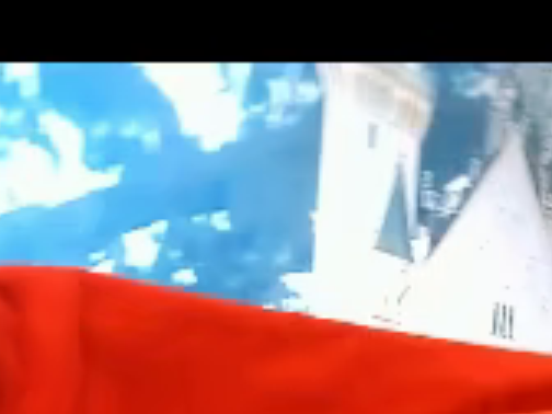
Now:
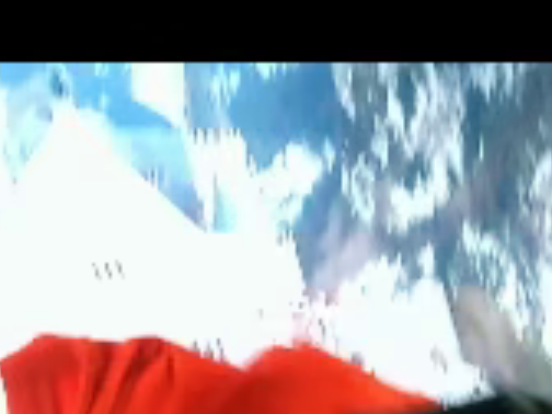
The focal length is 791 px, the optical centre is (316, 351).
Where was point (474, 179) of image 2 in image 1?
out of view
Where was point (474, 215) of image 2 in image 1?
out of view
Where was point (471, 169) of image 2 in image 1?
out of view
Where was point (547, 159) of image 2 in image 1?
out of view
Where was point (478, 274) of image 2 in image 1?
out of view
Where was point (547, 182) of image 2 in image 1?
out of view
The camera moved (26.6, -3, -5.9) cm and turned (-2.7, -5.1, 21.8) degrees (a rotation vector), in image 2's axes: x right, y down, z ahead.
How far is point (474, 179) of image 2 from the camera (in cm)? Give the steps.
Same point in image 1: out of view, so can't triangulate
Estimated depth ≈ 72.8 cm
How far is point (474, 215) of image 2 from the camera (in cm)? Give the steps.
Same point in image 1: out of view, so can't triangulate
Estimated depth ≈ 71.3 cm
